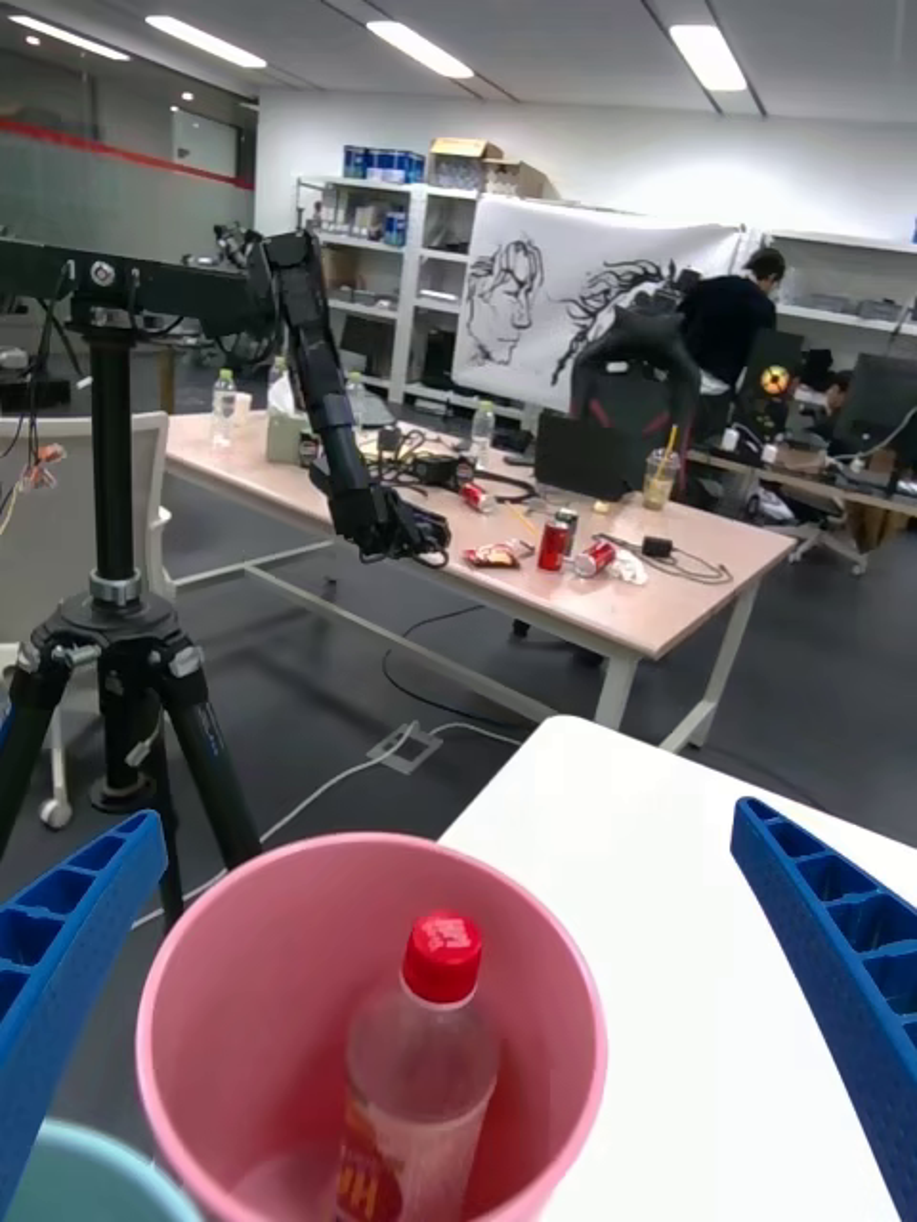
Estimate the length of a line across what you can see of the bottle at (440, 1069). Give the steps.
Actual size: about 6.0 cm
Opposite edges: (347, 1063), (496, 1074)
Size in pixels = sqrt((496 - 347)^2 + (1074 - 1063)^2) = 149 px
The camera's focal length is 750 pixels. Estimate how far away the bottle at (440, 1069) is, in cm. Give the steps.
Depth = focal length * actual size / size in pixels = 750 * 6.0 / 149 = 30.2 cm
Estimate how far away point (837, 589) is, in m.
4.111
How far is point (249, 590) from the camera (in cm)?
309.4
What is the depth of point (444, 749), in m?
2.208
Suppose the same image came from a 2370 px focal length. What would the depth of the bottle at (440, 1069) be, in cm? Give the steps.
Depth = focal length * actual size / size in pixels = 2370 * 6.0 / 149 = 95.4 cm
